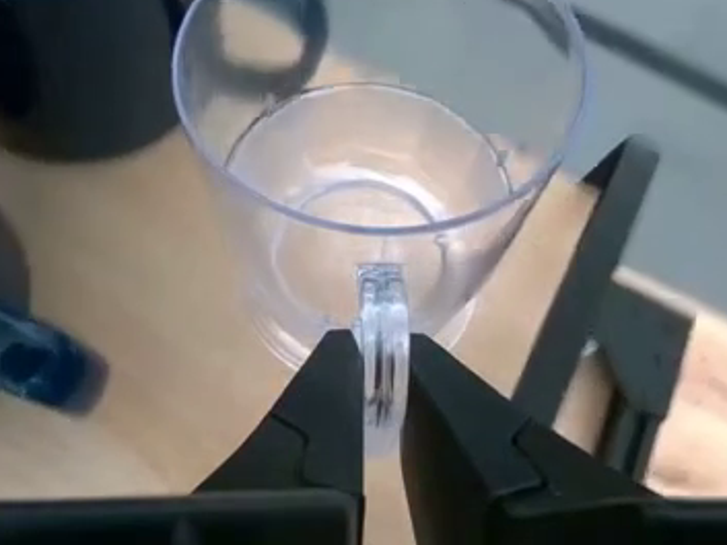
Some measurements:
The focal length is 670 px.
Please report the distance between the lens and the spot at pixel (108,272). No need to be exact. about 20 cm
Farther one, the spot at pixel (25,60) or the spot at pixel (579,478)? the spot at pixel (25,60)
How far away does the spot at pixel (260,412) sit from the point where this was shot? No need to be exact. about 19 cm
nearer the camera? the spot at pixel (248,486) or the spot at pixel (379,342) the spot at pixel (248,486)
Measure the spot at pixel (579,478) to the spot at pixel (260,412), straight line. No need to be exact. about 14 cm
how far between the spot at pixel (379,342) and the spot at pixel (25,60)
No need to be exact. about 12 cm
